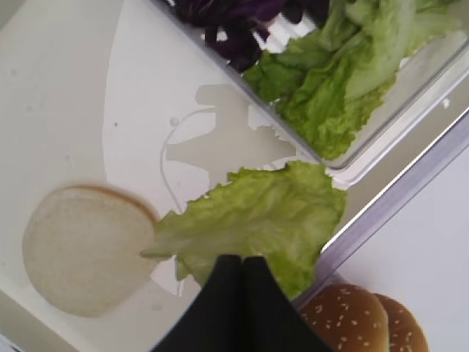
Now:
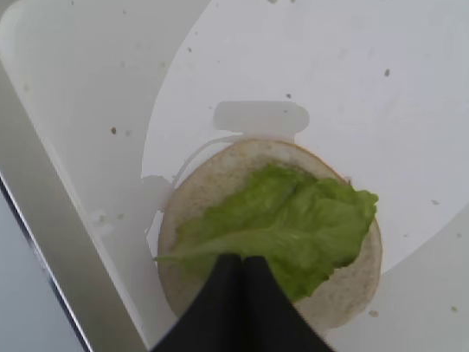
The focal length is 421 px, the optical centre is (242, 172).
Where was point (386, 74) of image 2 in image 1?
[116, 124]
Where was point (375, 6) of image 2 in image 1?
[91, 89]
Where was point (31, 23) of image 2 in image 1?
out of view
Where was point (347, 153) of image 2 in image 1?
[116, 177]
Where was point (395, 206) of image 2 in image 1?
[158, 195]
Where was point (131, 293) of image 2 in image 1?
[31, 307]
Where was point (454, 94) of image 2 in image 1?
[159, 120]
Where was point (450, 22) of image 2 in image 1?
[137, 82]
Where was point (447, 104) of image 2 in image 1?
[158, 127]
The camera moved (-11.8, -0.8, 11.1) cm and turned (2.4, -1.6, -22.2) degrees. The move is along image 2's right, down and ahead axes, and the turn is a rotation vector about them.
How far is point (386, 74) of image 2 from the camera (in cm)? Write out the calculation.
In image 1: (116, 124)
Lens distortion: small
Without the rotation = (116, 124) rotated by (-2.4, 1.6, 22.2) degrees = (153, 100)
Parallax in x = 153 - 386 = -233 px
Pixels from centre = 153 - 242 = -89 px
Depth = (focal length * move right - pixels from centre * move ahead) / parallax = (421 * (-11.8) - (-89) * 11.1) / (-233) = (-4967.8 - (-987.9)) / (-233) = -3979.9 / (-233) = 17.1 cm
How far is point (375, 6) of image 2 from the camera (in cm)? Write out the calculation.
In image 1: (91, 89)
Lens distortion: small
Without the rotation = (91, 89) rotated by (-2.4, 1.6, 22.2) degrees = (144, 60)
Parallax in x = 144 - 375 = -231 px
Pixels from centre = 144 - 242 = -98 px
Depth = (focal length * move right - pixels from centre * move ahead) / parallax = (421 * (-11.8) - (-98) * 11.1) / (-231) = (-4967.8 - (-1087.8)) / (-231) = -3880 / (-231) = 16.8 cm
